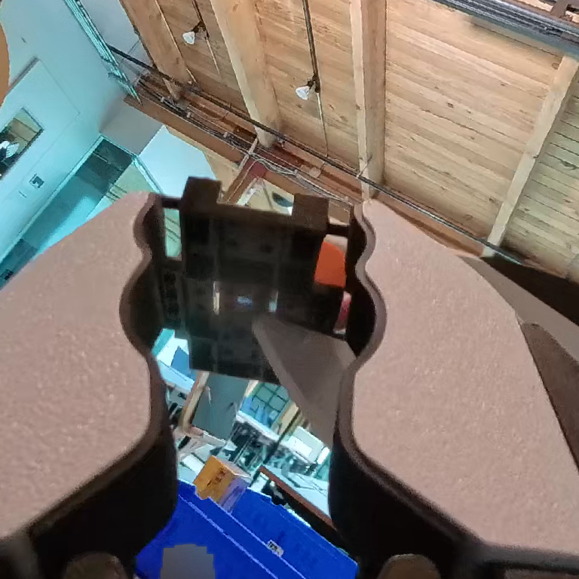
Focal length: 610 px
[request] how far away is the surface at column 109, row 282 from the camera in this shot
Answer in centimetres. Round it. Number only.
[reply] 10
[request] For this image, is the camera closer to the surface at column 387, row 353 or not, when compared with the surface at column 216, row 356?
[reply] yes
[request] Let me know the depth of the surface at column 420, row 283. Answer in centimetres. Round it. Number only.
[reply] 10
[request] What distance separates the surface at column 387, row 353 from the surface at column 420, row 283? Answer in centimetres. Round it. Number only.
[reply] 2
